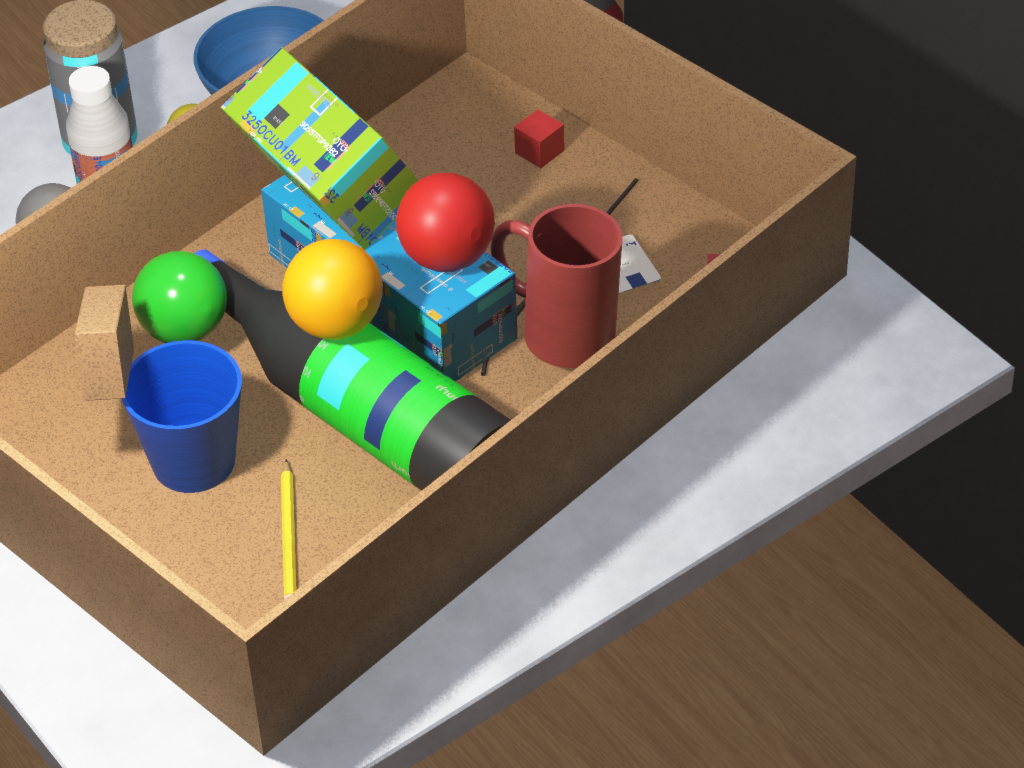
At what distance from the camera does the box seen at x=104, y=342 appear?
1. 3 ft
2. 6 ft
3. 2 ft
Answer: 2.
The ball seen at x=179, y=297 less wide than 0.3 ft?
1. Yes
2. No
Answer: 1.
